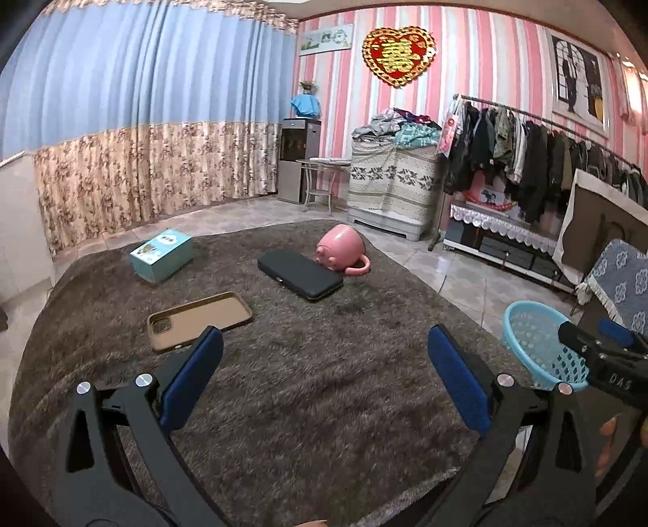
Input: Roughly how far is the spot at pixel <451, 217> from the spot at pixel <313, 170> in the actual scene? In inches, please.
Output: roughly 62.4 inches
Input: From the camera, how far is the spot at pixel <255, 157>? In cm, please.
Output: roughly 271.1 centimeters
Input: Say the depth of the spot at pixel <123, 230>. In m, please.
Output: roughly 1.760 meters
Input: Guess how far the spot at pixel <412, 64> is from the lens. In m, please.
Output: roughly 1.860 meters
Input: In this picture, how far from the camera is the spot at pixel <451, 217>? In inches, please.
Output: roughly 74.4 inches
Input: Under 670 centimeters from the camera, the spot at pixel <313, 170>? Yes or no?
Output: yes
